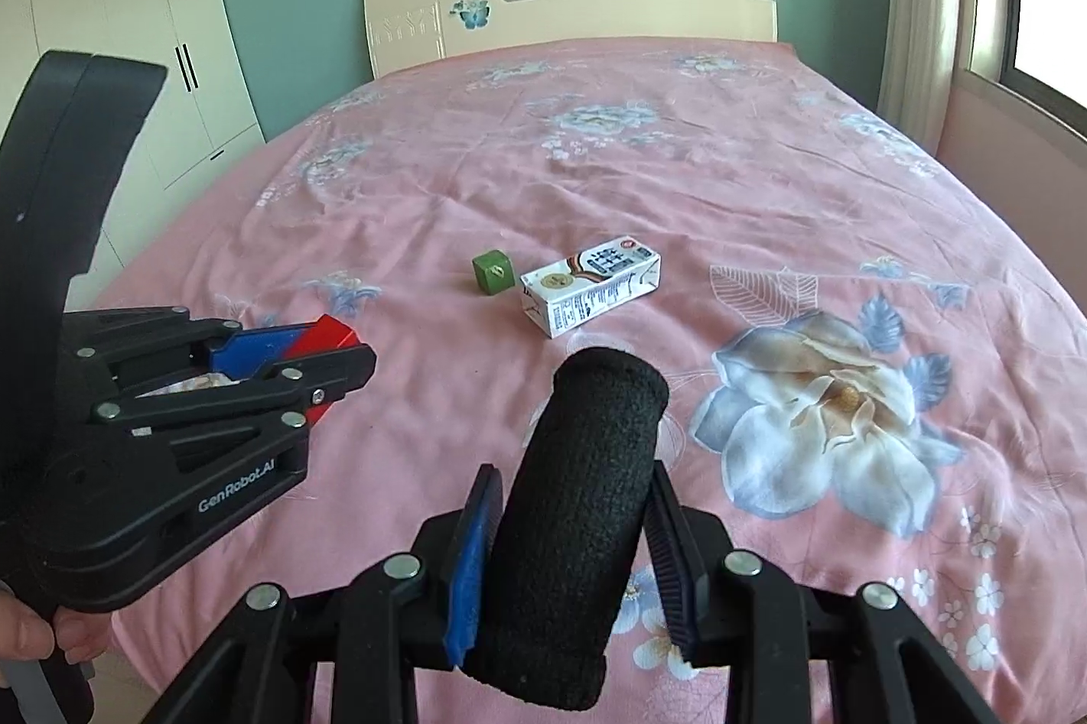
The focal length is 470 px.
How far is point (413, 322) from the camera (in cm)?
42.3
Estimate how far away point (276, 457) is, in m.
0.100
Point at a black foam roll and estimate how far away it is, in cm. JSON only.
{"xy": [575, 521], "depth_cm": 9.3}
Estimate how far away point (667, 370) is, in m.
0.343
